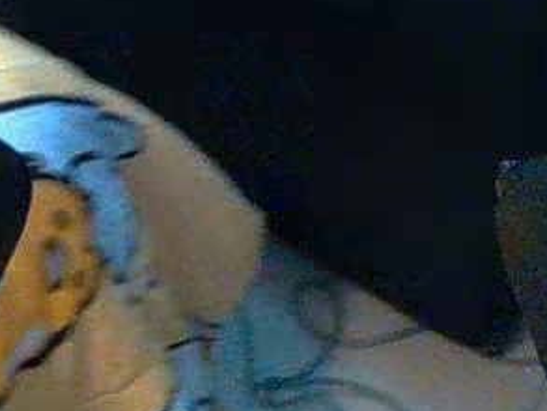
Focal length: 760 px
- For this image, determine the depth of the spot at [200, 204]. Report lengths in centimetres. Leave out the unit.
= 59.9
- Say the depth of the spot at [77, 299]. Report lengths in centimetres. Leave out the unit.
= 44.3
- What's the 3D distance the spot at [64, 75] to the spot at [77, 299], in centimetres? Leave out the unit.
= 13.3
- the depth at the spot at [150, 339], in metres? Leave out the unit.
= 0.514
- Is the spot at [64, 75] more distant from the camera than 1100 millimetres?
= Nope
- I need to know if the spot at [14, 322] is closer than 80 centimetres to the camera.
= Yep
